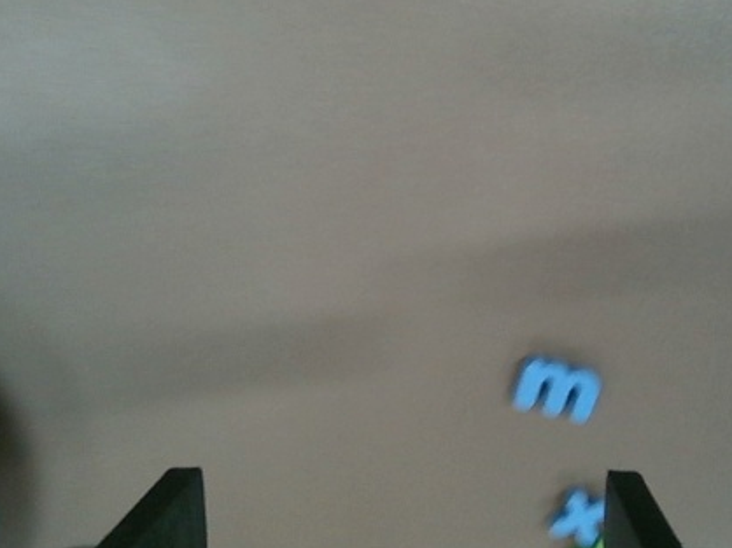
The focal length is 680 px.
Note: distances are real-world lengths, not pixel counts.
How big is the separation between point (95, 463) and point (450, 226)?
0.20 meters

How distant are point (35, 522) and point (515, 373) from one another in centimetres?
24.3

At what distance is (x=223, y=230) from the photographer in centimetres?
30.0

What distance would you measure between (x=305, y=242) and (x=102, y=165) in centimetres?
8.9

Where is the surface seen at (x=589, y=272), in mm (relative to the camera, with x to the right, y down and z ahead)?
(100, -1, 294)

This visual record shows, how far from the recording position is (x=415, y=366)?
31.4 cm

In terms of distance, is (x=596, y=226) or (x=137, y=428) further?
(x=137, y=428)

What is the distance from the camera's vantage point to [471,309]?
0.995ft

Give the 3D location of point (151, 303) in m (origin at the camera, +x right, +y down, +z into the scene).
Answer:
(-0.094, 0.013, 0.313)

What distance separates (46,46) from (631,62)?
23.5 cm

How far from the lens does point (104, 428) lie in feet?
1.09

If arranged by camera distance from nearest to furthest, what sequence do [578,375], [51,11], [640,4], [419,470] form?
[640,4] → [51,11] → [578,375] → [419,470]

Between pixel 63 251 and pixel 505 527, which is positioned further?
pixel 505 527

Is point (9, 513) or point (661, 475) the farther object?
point (9, 513)

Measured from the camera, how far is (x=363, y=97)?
278 millimetres

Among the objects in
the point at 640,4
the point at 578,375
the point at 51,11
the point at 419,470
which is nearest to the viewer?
the point at 640,4

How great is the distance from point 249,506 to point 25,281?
0.15 meters

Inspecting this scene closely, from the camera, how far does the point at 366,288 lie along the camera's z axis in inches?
11.96

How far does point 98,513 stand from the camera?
0.35 meters

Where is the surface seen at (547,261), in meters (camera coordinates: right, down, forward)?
(0.080, -0.005, 0.294)

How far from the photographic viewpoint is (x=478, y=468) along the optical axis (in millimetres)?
328

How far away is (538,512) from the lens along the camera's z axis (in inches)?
13.13

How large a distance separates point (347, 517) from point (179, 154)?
0.19 m
